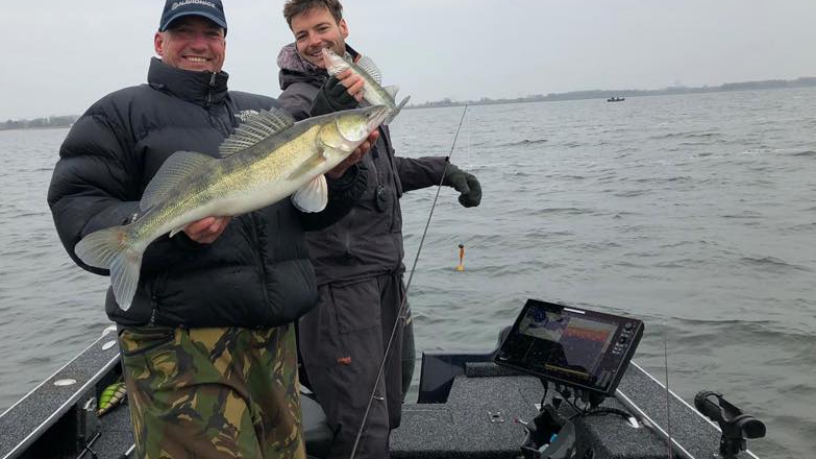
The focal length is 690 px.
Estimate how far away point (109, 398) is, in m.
4.61
